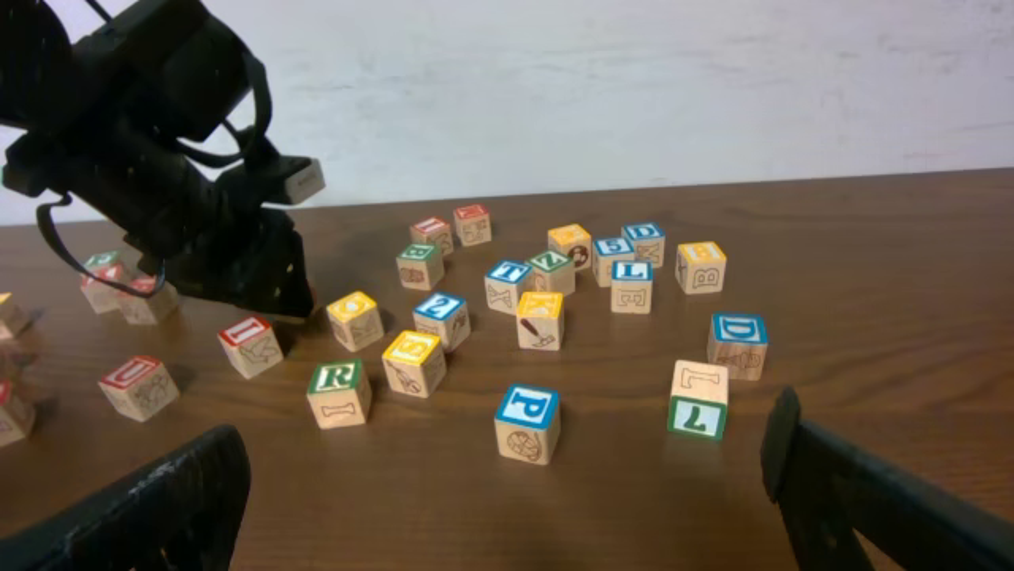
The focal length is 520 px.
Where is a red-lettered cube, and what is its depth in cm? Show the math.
Pixel: (138, 387)
Endpoints: (124, 365), (156, 412)
Span in pixels = √((156 − 124)² + (412 − 365)²) = 57 px
Real span ≈ 3.9 cm
Distance from the camera = focal length × real span ÷ span in pixels = 520 × 3.9 ÷ 57 = 35.6 cm
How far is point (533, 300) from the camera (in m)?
0.369
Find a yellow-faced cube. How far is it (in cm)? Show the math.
Pixel: (414, 356)
Endpoints: (382, 357), (446, 370)
Span in pixels = √((446 − 382)² + (370 − 357)²) = 65 px
Real span ≈ 4.4 cm
Distance from the camera = focal length × real span ÷ span in pixels = 520 × 4.4 ÷ 65 = 35.2 cm
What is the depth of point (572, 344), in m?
0.376
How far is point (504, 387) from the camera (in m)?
0.345
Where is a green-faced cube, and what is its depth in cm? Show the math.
Pixel: (339, 395)
Endpoints: (335, 362), (343, 426)
Span in pixels = √((343 − 335)² + (426 − 362)²) = 64 px
Real span ≈ 4.1 cm
Distance from the camera = focal length × real span ÷ span in pixels = 520 × 4.1 ÷ 64 = 33.3 cm
